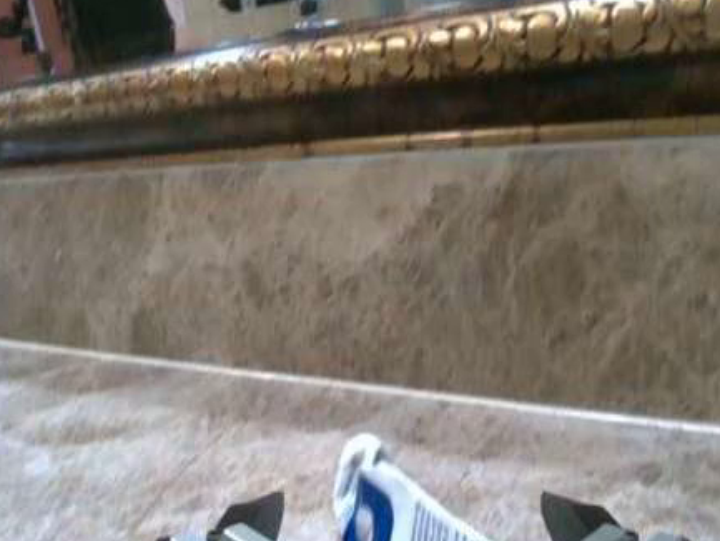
shallower of point (522, 428) and point (291, 388) = Point (522, 428).
distance camera to point (369, 392) = 0.38 m.
point (160, 275) depth from viewpoint = 0.44 m.
range to point (572, 187) = 0.30 m.
point (662, 496) depth = 0.26 m.
depth at point (293, 322) = 0.40 m.
